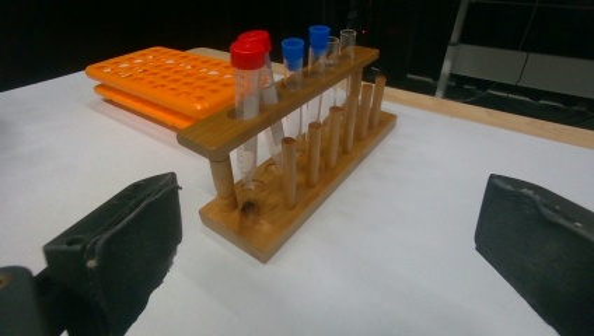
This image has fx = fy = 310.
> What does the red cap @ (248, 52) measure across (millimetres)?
around 20 millimeters
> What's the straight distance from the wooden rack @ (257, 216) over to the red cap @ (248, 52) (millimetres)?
around 116 millimeters
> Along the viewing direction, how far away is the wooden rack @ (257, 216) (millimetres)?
around 230 millimeters
